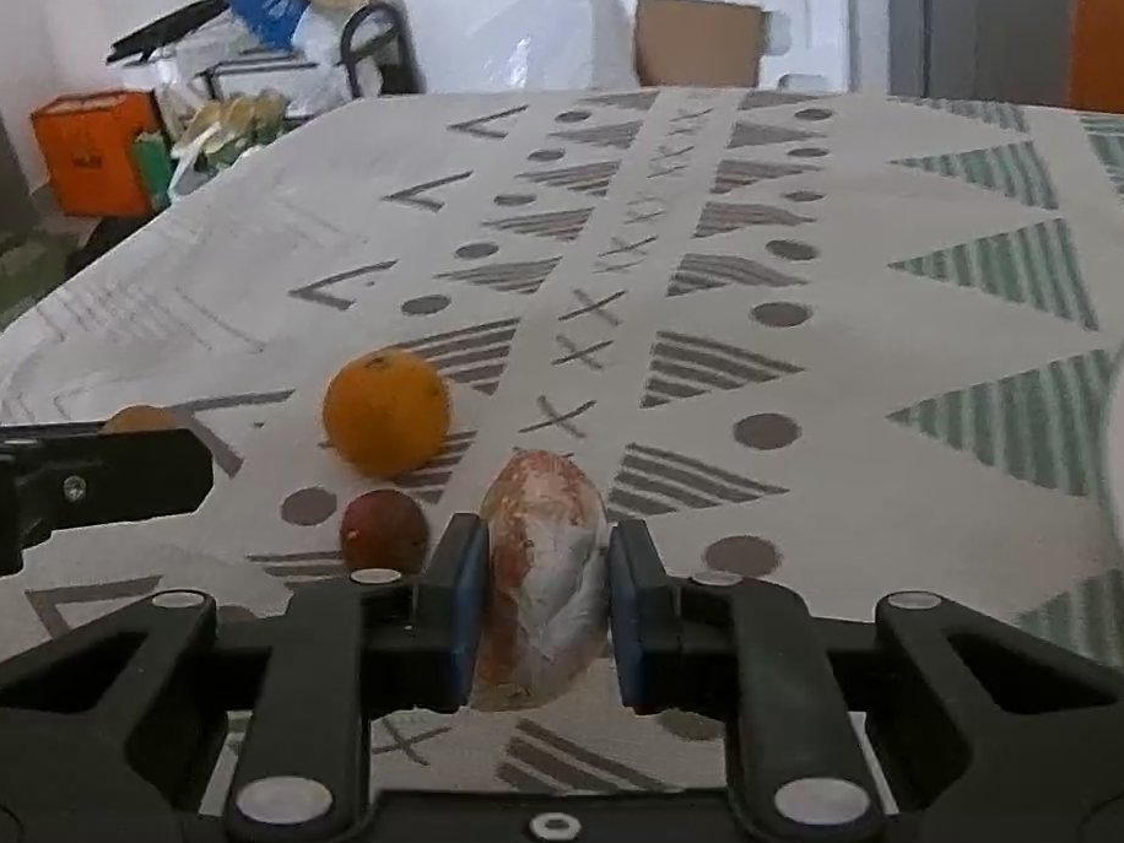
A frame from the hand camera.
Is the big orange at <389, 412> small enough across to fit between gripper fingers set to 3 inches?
Yes.
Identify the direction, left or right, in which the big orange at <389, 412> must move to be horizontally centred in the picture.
right
